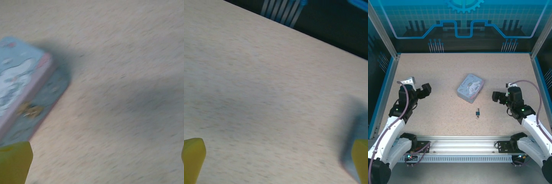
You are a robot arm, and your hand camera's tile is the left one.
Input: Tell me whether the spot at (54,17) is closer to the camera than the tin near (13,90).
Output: Nope
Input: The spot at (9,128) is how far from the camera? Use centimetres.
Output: The camera is 21.5 centimetres from the spot at (9,128).
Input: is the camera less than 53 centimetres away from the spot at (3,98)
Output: Yep
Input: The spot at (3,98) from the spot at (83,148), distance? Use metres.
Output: My estimate is 0.138 metres.
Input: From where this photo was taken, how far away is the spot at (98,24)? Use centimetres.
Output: Roughly 34.7 centimetres from the viewpoint.
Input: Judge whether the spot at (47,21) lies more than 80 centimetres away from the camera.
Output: Nope
